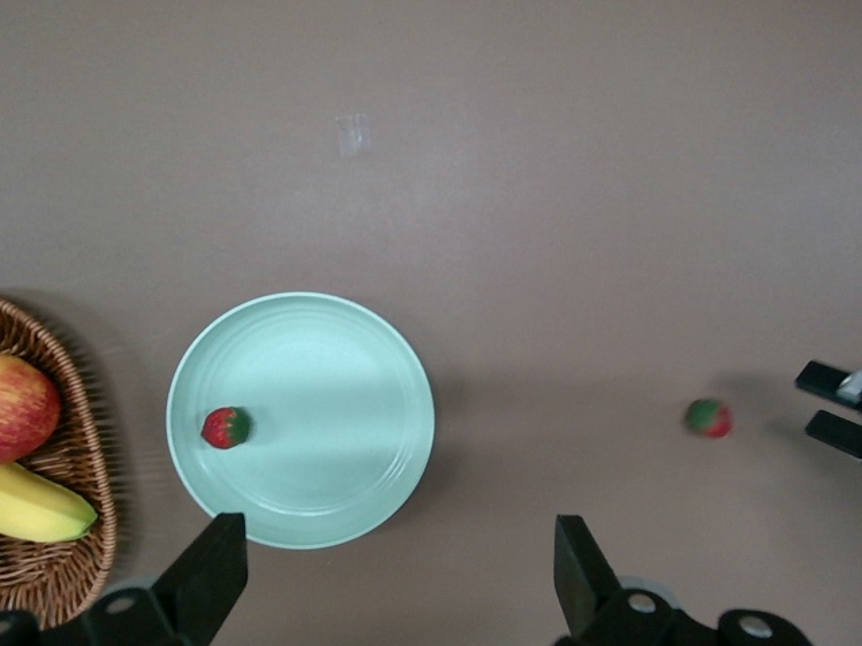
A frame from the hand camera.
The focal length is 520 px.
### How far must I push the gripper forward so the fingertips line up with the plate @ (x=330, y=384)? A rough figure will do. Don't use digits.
twenty-five centimetres

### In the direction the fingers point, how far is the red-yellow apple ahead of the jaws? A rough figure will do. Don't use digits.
eighteen centimetres

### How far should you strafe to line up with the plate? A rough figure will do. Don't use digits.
seven centimetres to the left

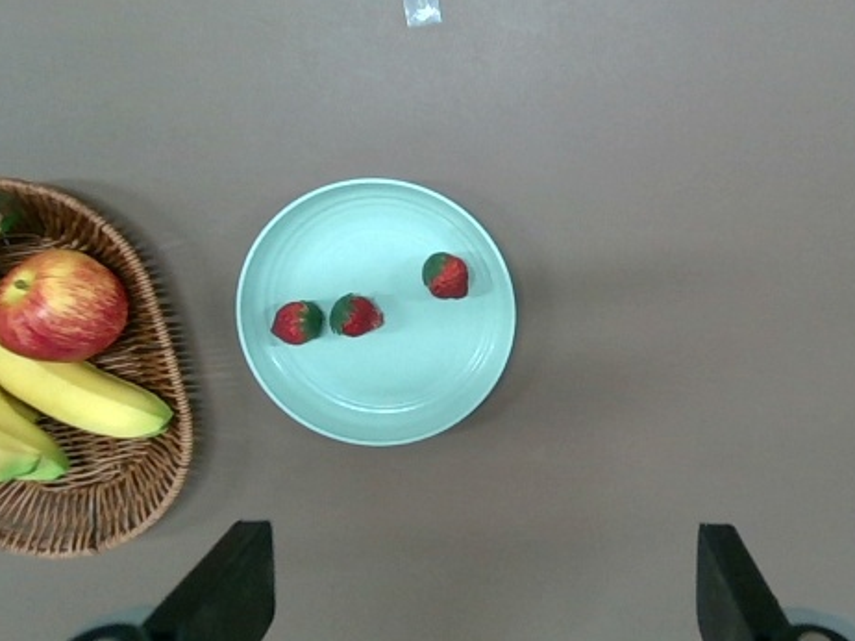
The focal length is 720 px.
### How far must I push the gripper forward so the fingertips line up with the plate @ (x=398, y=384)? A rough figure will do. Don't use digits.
thirty-eight centimetres

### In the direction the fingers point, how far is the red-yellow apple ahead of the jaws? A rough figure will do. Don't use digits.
twenty-nine centimetres

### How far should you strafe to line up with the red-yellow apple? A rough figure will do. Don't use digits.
twenty-nine centimetres to the left

